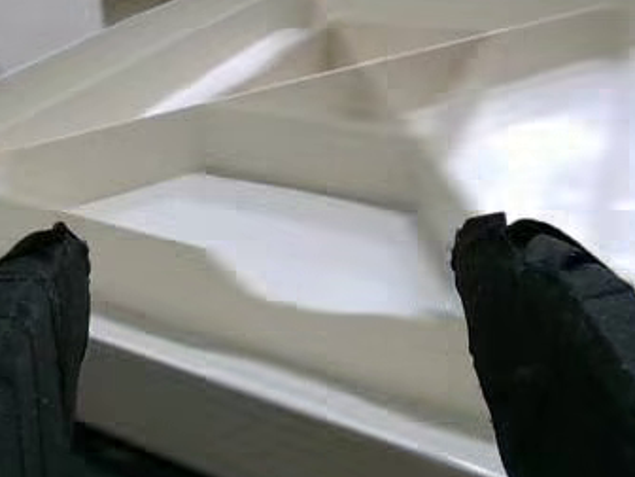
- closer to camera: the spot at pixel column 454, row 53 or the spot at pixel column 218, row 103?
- the spot at pixel column 218, row 103
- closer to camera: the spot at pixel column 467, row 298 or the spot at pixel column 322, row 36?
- the spot at pixel column 467, row 298
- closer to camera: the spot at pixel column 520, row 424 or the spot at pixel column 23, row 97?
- the spot at pixel column 520, row 424
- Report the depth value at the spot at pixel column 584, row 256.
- 3.5 inches
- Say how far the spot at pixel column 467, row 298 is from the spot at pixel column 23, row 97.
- 12.1 inches
